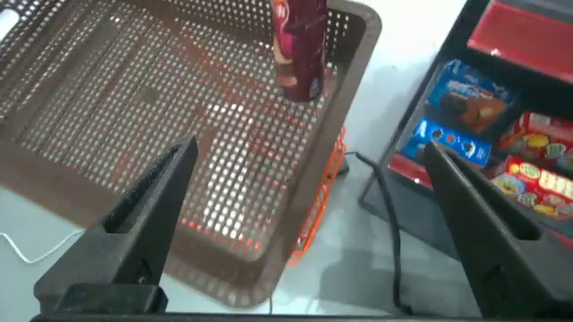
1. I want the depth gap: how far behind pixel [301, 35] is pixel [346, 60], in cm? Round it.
The gap is 13 cm.
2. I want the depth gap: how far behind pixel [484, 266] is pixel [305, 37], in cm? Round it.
The gap is 22 cm.
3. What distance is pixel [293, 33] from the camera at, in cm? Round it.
Approximately 30 cm.
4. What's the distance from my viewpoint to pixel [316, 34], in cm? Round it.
The camera is 31 cm from pixel [316, 34].
